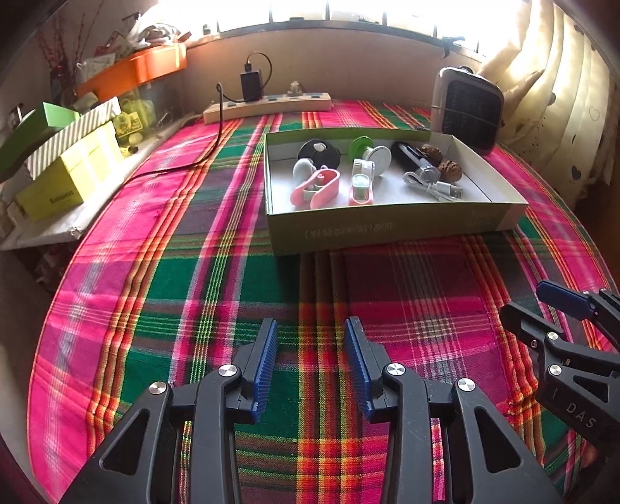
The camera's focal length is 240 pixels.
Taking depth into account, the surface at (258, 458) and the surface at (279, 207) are 17 centimetres apart.
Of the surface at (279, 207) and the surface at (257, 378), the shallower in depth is the surface at (257, 378).
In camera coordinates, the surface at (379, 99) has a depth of 49 centimetres.
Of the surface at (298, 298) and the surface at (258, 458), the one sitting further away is the surface at (298, 298).
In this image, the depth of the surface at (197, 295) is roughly 14 centimetres.
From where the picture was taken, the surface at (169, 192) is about 22 centimetres away.
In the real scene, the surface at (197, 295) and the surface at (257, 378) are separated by 9 centimetres, point to point.
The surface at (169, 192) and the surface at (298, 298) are 20 centimetres apart.
